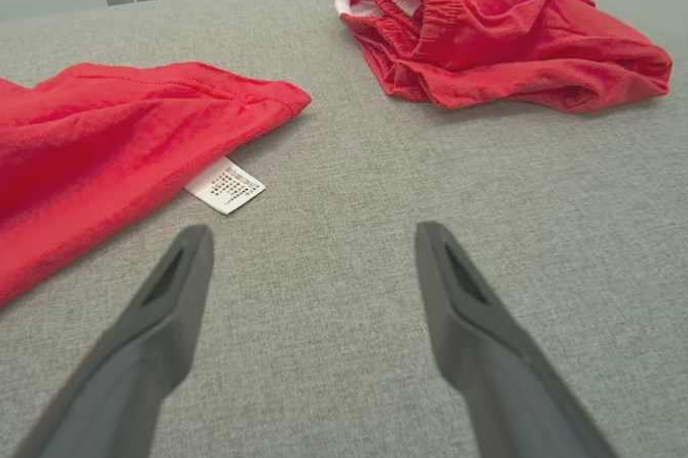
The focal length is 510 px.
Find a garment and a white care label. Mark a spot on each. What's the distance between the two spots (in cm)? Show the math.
Garment: pixel (480, 32), depth: about 27.1 cm
White care label: pixel (224, 186), depth: about 24.6 cm
Offset across the image: about 15.8 cm
Depth offset = 27.1 - 24.6 = 2.5 cm
Straight-line distance = sqrt(offset across the image^2 + depth offset^2) = sqrt(15.8^2 + 2.5^2) = 16.0 cm
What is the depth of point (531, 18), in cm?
27.9
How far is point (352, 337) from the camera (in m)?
0.193
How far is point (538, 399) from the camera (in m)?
0.069
